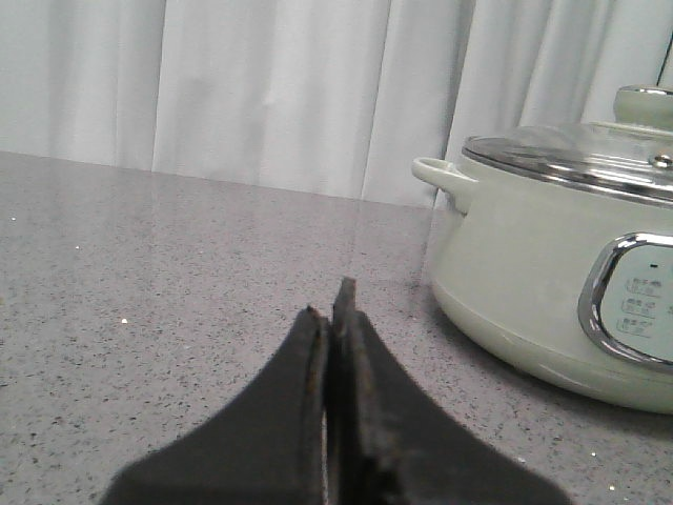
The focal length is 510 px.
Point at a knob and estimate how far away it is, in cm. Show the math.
Position in the image: (644, 104)
Endpoints: (641, 124), (648, 86)
Size in pixels = √((648 − 641)² + (124 − 86)²) = 39 px
Physical size ≈ 2.5 cm
Distance from the camera = focal length × physical size ÷ size in pixels = 510 × 2.5 ÷ 39 = 32.7 cm
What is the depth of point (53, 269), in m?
0.41
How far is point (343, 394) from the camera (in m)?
0.10
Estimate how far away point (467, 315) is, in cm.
34.6
